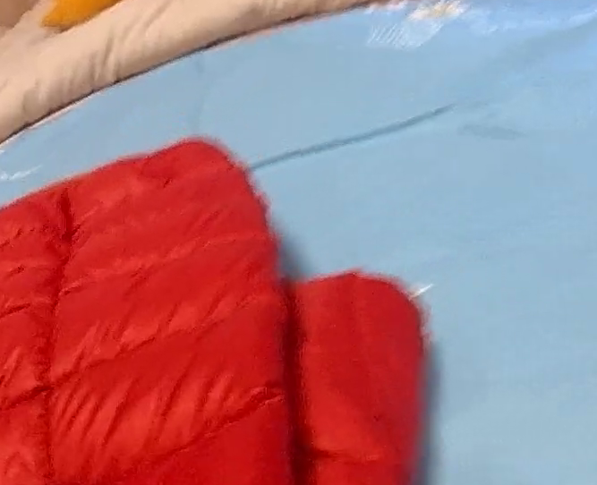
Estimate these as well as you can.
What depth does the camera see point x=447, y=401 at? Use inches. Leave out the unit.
7.2
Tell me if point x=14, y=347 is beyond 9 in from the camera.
no
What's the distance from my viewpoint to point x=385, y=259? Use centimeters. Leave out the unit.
25.1
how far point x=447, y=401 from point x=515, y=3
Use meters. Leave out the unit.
0.504
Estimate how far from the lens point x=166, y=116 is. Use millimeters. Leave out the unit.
485
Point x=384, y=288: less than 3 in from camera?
no
